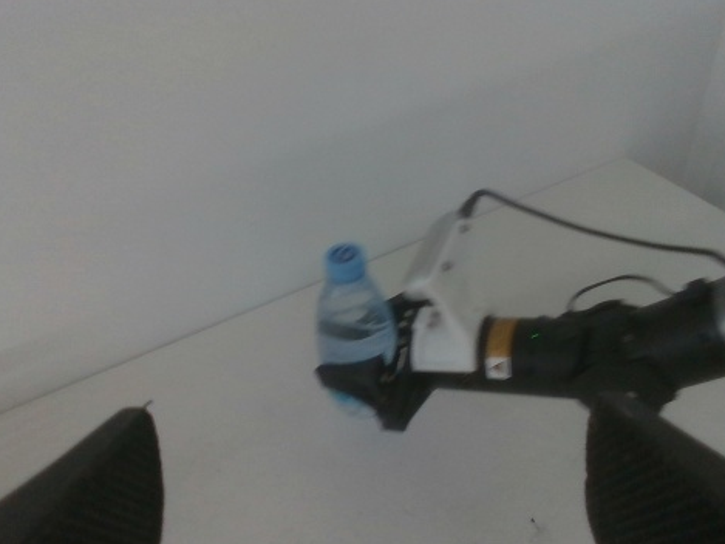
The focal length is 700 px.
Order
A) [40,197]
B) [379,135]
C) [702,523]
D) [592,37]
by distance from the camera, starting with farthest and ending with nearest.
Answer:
[592,37] > [379,135] > [40,197] > [702,523]

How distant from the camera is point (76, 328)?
68.9 centimetres

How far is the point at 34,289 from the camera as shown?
0.640 metres

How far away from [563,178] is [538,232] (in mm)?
147

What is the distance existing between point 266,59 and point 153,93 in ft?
0.341

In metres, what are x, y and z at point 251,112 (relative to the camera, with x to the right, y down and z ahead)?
(-0.103, -0.148, 0.645)

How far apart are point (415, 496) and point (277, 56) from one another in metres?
0.399

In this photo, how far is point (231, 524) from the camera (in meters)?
0.575

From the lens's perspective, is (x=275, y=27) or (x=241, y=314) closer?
(x=275, y=27)

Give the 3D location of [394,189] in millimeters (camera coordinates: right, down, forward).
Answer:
(37, -94, 797)

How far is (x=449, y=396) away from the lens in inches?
25.79

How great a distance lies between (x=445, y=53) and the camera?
0.721 meters

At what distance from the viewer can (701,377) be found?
0.421 meters

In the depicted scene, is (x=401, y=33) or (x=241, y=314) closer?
(x=401, y=33)

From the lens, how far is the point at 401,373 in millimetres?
524

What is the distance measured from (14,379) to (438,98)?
0.517 m

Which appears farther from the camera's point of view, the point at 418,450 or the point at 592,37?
the point at 592,37

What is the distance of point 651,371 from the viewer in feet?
1.415

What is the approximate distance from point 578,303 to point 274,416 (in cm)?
32.9

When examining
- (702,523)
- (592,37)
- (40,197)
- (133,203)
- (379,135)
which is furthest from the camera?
(592,37)

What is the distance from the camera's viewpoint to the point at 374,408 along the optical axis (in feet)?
1.755

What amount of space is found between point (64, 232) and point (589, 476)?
1.939ft

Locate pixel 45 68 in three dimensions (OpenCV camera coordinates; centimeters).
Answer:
(-24.1, -15.5, 53.3)
